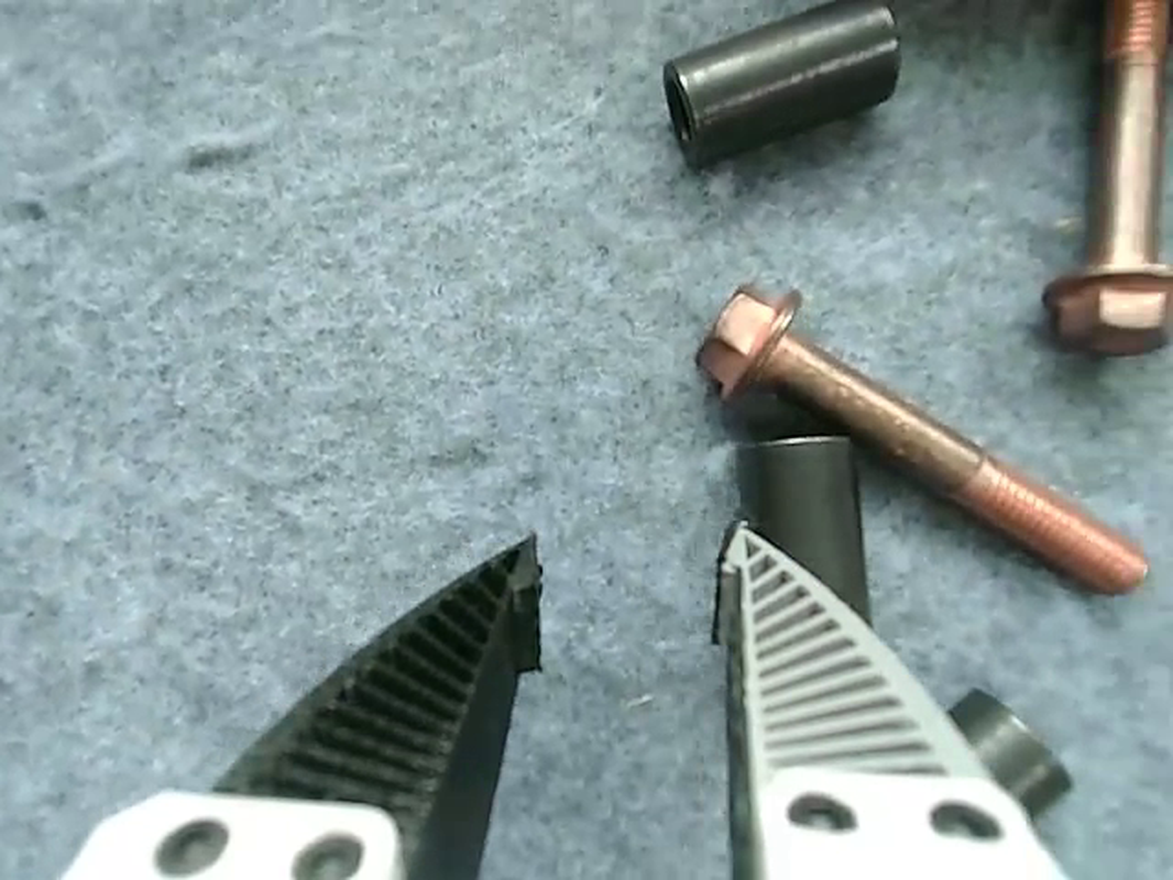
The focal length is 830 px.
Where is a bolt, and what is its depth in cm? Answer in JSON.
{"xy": [908, 448], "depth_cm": 12.6}
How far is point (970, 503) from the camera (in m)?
0.127
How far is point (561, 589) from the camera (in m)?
0.138
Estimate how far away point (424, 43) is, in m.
0.151
